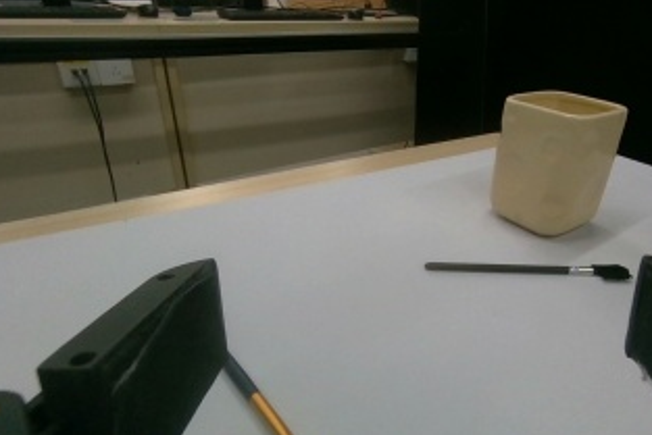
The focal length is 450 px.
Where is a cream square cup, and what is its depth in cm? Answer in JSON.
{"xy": [559, 163], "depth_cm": 36.2}
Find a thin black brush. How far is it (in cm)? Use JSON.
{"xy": [528, 271], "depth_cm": 35.0}
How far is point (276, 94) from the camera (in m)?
1.522
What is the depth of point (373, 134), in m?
1.829
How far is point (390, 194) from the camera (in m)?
0.471
